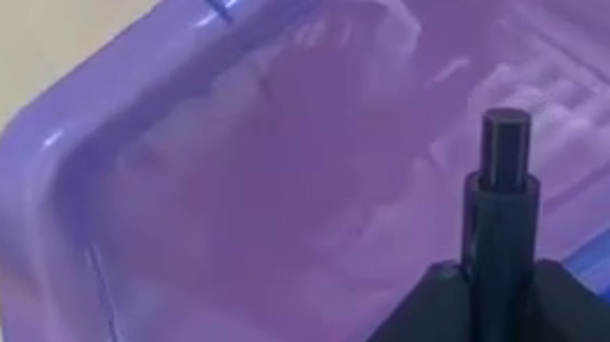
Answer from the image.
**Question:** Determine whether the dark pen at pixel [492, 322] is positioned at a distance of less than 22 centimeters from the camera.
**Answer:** yes

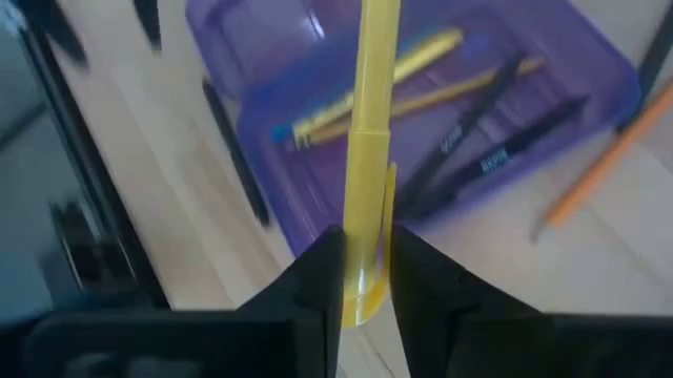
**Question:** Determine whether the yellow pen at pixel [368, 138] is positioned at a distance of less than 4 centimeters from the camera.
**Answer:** no

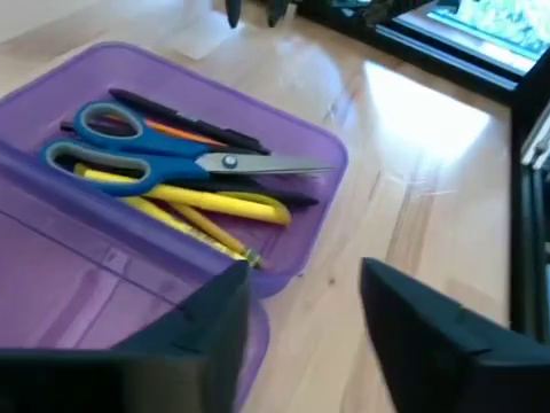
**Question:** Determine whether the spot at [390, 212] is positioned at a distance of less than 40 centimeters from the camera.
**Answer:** yes

